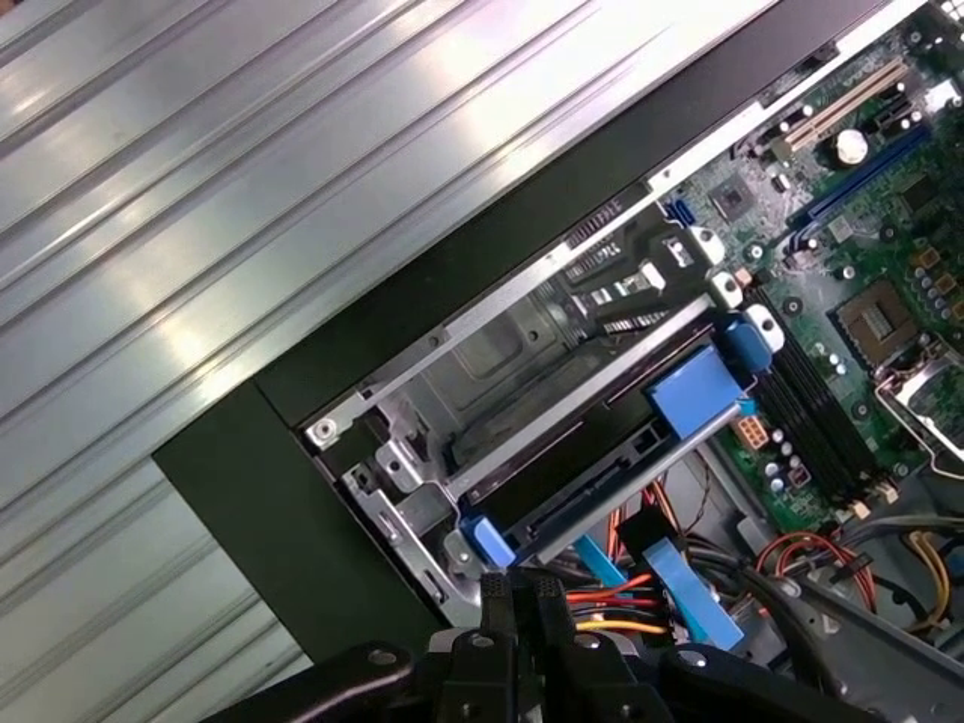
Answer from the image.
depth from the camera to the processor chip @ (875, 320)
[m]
Its depth is about 0.351 meters.
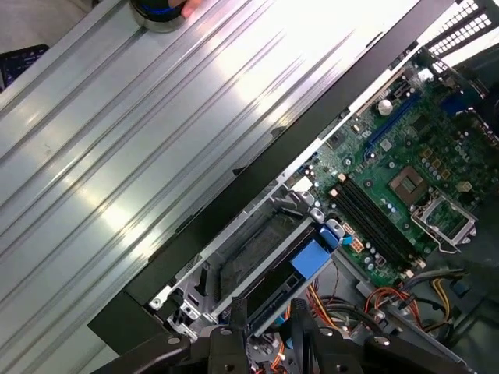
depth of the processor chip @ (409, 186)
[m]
Its depth is about 0.392 meters.
